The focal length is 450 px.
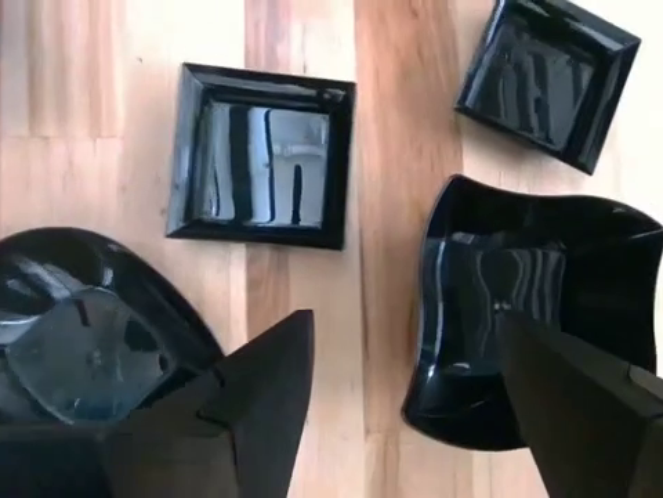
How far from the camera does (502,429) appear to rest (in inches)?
5.55

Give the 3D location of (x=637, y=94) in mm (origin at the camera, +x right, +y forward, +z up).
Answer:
(137, 187, 69)

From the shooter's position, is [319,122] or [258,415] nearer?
[258,415]

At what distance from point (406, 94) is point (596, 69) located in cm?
7.7

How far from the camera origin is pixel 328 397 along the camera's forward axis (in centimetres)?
17.4

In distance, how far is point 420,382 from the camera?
0.145 m

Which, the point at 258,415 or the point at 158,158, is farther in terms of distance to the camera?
the point at 158,158

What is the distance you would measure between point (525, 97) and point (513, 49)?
0.020 m

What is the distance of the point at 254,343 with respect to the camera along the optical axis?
0.086 m

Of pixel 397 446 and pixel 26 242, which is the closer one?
pixel 26 242

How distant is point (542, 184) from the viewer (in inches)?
7.19

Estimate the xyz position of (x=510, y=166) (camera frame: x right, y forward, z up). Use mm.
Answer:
(75, 182, 35)

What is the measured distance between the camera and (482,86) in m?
0.168

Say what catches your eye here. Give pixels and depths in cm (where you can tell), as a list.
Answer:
- square plate (263, 155): 16.8 cm
- wavy-edged plate (535, 311)

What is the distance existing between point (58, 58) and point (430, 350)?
175 mm

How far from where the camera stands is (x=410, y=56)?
0.600ft

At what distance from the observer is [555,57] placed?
0.171 metres

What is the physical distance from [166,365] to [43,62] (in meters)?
0.122
